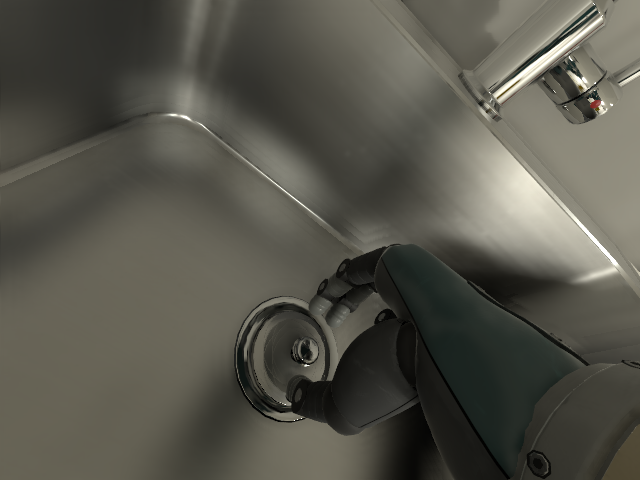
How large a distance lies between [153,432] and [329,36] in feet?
0.907

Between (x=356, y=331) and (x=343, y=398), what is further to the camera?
(x=356, y=331)

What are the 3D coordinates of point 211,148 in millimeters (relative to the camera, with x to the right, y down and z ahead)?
(-108, -91, 261)

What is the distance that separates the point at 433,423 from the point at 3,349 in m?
0.193

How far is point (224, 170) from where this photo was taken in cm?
25.7

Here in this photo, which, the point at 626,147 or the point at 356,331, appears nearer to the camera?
the point at 356,331

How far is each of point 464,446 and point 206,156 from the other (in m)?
0.271

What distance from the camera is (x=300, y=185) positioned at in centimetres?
27.9

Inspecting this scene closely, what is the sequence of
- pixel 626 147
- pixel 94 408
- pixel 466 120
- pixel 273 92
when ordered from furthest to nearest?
1. pixel 626 147
2. pixel 273 92
3. pixel 466 120
4. pixel 94 408

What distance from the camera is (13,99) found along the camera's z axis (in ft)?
0.459

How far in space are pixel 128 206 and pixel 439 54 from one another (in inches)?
10.89

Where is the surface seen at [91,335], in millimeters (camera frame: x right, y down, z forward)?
(-128, 54, 147)

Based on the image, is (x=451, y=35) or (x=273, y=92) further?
(x=451, y=35)

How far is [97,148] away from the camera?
7.80 inches

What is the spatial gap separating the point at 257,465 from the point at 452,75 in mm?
306

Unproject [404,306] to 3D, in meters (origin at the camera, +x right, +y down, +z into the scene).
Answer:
(0.032, 0.025, 0.100)

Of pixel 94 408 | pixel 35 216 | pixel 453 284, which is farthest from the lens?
pixel 35 216

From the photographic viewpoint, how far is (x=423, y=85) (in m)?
0.194

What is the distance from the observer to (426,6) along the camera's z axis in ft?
0.837

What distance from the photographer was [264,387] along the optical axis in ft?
0.591

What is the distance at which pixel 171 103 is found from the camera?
0.241m

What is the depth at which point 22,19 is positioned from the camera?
123mm

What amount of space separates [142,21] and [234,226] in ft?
0.501
